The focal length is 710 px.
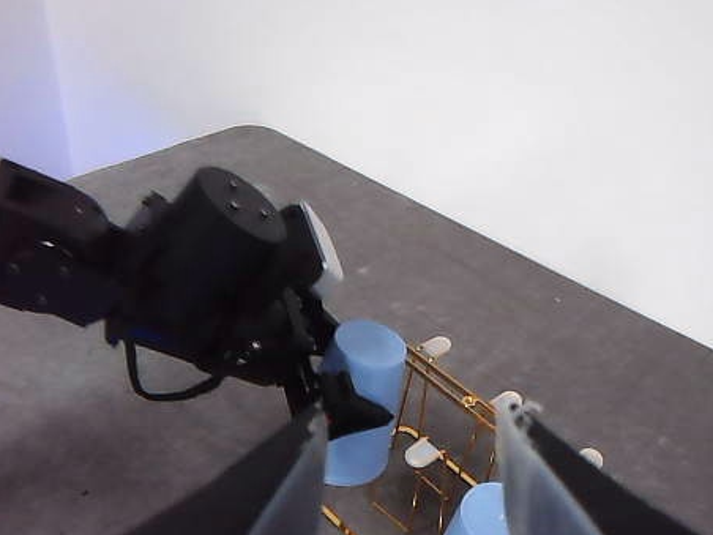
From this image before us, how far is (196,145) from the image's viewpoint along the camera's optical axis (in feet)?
3.75

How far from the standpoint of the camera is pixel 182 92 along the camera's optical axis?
1.31 meters

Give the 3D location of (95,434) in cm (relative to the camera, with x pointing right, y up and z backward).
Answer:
(-24.0, -15.5, -68.3)

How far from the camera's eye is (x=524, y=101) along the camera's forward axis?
87.6 cm

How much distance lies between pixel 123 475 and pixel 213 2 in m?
0.78

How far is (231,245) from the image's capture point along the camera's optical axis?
0.38 m

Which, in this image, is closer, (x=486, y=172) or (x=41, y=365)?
(x=41, y=365)

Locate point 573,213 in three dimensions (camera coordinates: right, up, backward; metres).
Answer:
(0.279, 0.070, -0.898)

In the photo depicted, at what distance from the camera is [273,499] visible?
0.09 m

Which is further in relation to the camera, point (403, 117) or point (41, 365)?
point (403, 117)

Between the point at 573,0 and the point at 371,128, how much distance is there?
1.204 feet

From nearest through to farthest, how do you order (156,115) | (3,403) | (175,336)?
(175,336) < (3,403) < (156,115)

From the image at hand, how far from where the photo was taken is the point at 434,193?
1.04 metres

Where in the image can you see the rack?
(437, 461)

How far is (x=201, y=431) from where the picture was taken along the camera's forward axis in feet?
2.28

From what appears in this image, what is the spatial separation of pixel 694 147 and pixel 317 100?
56.8 centimetres

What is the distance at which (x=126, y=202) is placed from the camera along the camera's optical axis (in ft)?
3.27
